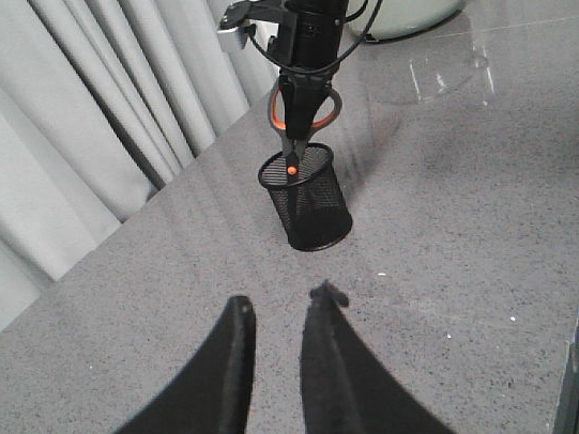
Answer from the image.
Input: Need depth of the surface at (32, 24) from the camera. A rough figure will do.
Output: The depth is 0.70 m.
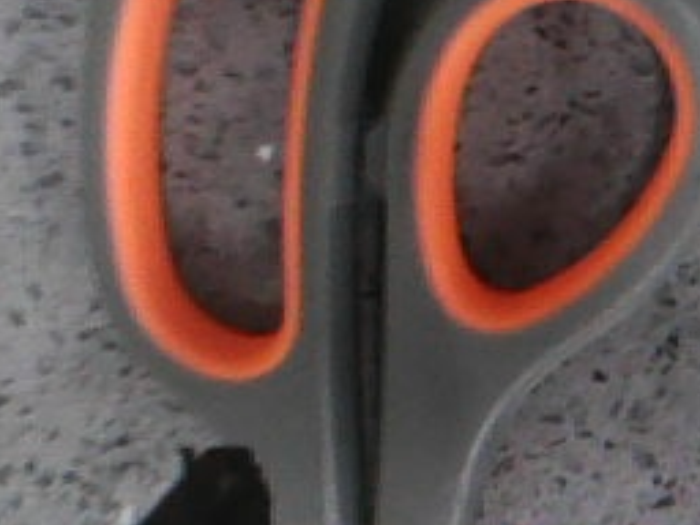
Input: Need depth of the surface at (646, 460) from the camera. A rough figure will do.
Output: The depth is 0.17 m.
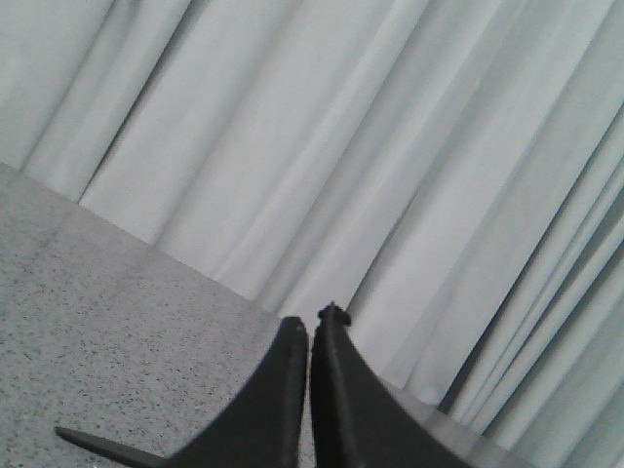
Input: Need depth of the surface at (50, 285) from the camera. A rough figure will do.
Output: The depth is 0.39 m.
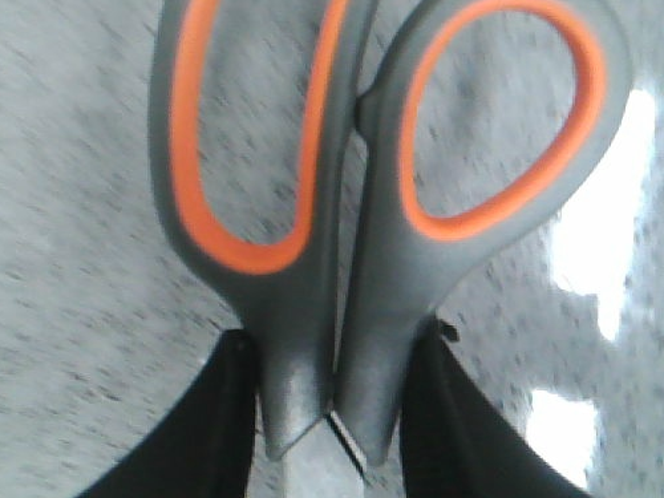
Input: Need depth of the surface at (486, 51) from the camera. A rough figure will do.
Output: The depth is 0.18 m.
